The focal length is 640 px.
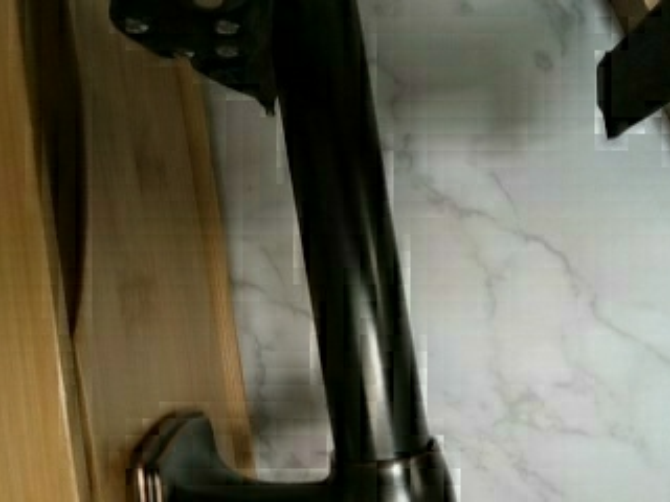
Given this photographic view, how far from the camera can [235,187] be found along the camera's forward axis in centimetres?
23.5

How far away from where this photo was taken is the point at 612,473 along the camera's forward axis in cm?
22.5

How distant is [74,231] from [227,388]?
107 mm

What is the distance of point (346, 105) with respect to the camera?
0.456ft

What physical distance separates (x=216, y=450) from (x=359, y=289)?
0.067 metres

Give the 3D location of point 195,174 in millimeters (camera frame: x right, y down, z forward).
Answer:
(-45, -25, 205)

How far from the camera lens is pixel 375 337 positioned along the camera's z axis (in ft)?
0.451

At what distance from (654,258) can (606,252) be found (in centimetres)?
1.6

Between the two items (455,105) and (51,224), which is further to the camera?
(455,105)

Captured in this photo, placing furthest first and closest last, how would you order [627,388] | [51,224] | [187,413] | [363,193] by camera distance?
1. [627,388]
2. [187,413]
3. [363,193]
4. [51,224]

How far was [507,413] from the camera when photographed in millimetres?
228

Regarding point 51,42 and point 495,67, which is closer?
point 51,42

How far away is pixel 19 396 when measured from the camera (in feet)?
0.334

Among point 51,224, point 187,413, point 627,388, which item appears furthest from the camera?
point 627,388

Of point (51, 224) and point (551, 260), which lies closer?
point (51, 224)

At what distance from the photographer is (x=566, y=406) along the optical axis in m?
0.226

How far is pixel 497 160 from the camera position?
0.230 m

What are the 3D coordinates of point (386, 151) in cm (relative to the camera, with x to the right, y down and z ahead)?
(1.8, -3.6, 23.3)

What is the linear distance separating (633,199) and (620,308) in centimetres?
3.8

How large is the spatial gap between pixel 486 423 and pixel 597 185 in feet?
0.299

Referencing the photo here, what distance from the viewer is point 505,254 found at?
0.229 m

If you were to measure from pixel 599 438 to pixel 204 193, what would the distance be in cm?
15.8

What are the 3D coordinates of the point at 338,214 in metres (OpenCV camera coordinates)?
(0.001, -0.008, 0.138)
